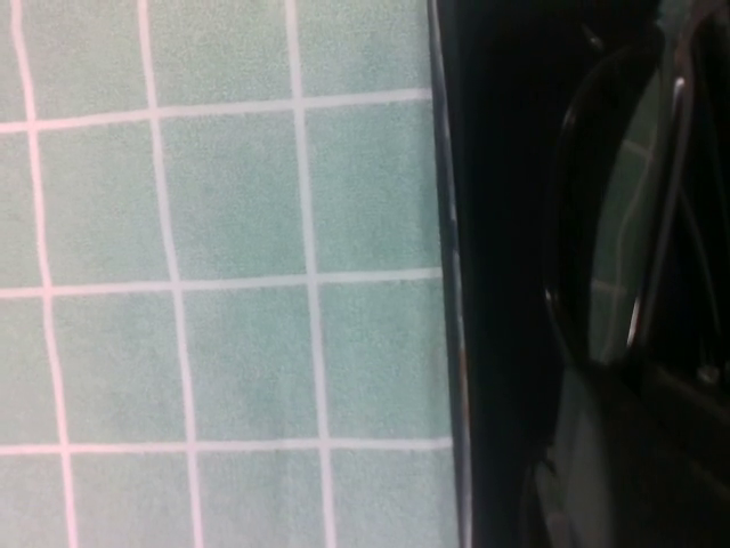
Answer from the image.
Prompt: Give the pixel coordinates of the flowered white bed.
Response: The camera can't see the flowered white bed from here.

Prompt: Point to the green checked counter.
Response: (229, 287)

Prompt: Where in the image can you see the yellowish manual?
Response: I can't spot any yellowish manual.

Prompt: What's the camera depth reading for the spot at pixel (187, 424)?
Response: 21.5 centimetres

